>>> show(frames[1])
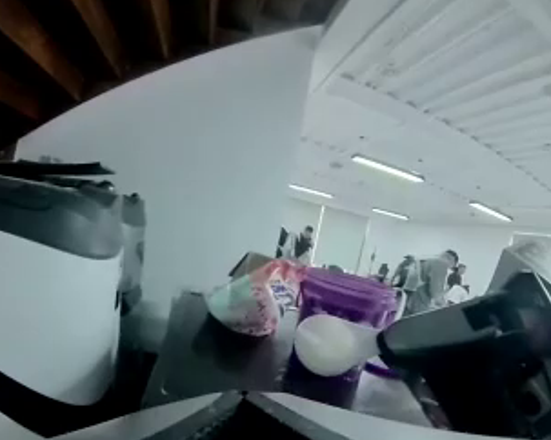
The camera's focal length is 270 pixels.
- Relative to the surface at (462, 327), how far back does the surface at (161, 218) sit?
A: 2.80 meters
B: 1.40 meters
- B
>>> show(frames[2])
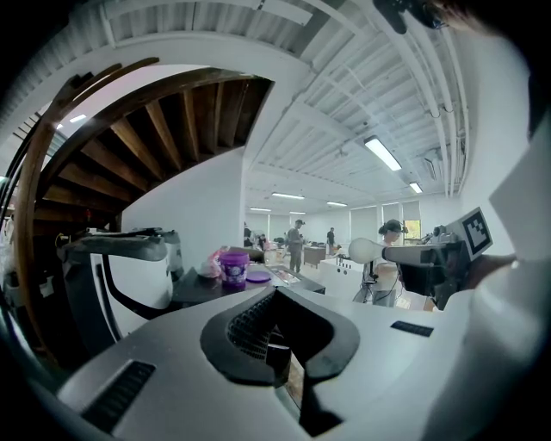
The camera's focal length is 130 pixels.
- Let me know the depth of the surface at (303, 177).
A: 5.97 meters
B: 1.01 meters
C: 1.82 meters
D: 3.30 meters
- D
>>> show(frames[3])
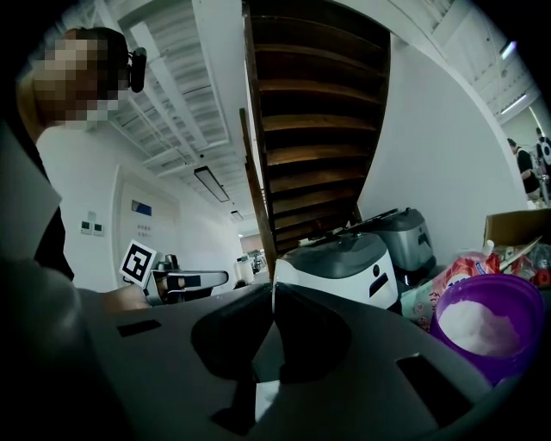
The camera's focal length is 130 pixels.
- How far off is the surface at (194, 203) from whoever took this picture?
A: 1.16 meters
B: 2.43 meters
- B
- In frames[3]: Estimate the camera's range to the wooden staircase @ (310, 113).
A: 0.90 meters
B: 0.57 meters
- A
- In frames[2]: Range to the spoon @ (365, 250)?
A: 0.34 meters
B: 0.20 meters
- B
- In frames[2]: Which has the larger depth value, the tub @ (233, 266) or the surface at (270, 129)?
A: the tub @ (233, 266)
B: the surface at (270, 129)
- B
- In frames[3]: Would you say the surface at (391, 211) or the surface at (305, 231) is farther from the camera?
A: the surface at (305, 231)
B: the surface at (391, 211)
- A
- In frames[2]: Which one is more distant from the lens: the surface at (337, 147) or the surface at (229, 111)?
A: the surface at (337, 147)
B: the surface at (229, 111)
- A
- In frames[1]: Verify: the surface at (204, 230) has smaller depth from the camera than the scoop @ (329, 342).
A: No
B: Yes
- A
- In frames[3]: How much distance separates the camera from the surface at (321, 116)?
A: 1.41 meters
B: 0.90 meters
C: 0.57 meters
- B
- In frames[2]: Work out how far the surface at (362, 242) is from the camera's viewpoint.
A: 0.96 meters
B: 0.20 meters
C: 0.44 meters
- B
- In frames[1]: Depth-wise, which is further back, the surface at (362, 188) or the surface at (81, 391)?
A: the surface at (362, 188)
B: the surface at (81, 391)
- A
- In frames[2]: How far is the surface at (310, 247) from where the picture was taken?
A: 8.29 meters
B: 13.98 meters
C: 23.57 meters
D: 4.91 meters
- D
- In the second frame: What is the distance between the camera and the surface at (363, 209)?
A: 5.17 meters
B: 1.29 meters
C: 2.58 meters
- A
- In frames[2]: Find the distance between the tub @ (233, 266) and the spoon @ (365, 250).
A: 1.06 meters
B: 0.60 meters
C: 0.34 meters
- B
